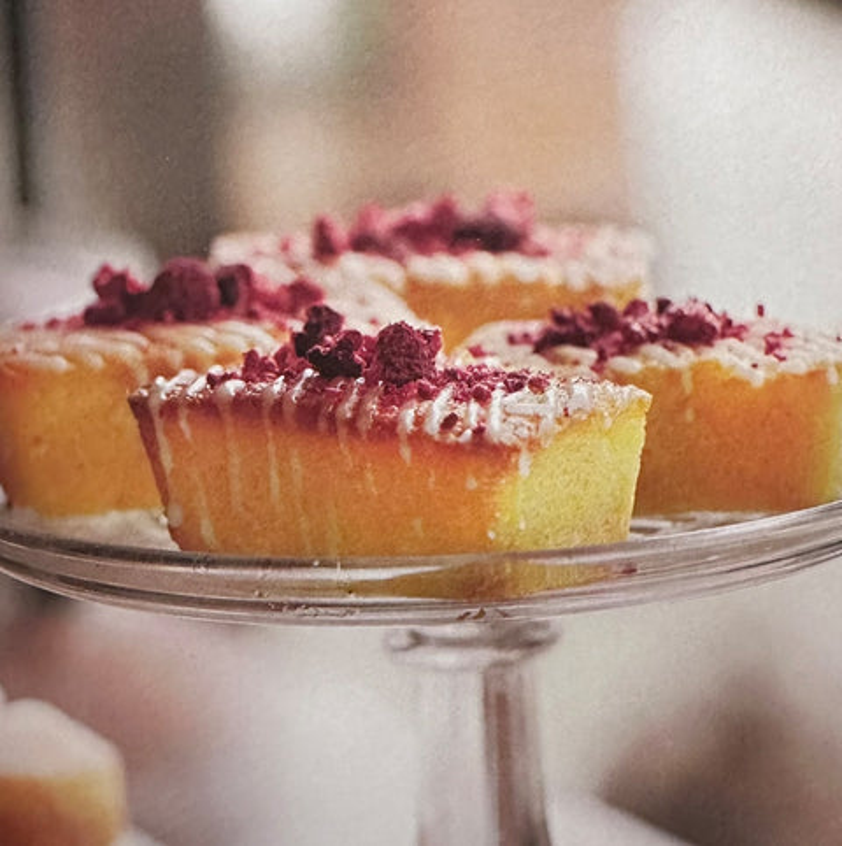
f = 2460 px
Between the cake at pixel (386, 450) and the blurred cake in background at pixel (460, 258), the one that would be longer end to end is the blurred cake in background.
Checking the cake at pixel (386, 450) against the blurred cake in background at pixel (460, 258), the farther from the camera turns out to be the blurred cake in background.
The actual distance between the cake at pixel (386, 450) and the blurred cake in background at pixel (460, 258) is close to 17.3 cm.
